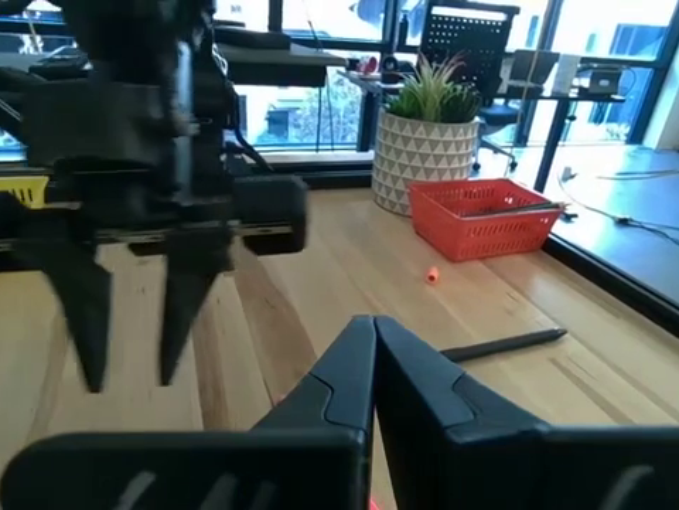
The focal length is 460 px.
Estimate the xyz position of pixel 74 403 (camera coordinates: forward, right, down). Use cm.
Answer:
(28.7, -16.8, 9.4)

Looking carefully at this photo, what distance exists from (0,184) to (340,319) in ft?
1.236

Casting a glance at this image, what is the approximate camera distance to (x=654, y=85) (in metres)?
4.490

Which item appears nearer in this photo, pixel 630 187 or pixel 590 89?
pixel 590 89

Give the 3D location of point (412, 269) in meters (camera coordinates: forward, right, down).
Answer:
(0.482, 0.076, 0.016)

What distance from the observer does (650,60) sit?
14.437ft

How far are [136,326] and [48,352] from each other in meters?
0.062

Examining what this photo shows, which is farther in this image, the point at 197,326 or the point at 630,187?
the point at 630,187

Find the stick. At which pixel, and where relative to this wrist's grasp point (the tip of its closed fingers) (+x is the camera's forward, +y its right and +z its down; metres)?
(505,344), offset (0.260, 0.124, 0.053)

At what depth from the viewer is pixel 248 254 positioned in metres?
0.484

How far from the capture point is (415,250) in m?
0.523

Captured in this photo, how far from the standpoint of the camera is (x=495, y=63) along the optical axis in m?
2.347

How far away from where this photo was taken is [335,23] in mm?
3436

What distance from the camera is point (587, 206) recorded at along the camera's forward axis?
320.7cm

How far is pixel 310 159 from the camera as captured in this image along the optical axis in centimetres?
74.8

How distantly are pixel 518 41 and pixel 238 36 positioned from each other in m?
1.945

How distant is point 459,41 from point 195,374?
2.335 meters

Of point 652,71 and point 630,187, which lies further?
point 652,71
